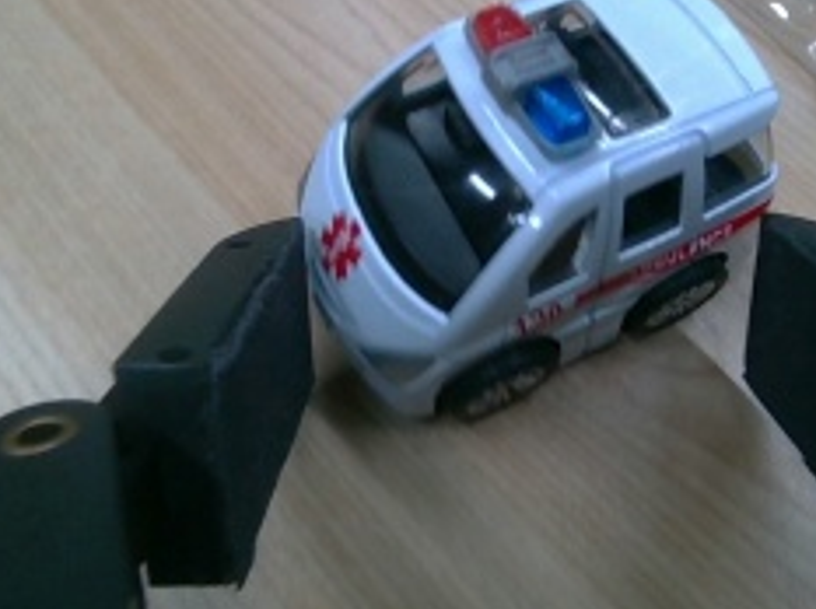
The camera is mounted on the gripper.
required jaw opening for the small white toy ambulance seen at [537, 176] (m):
0.059
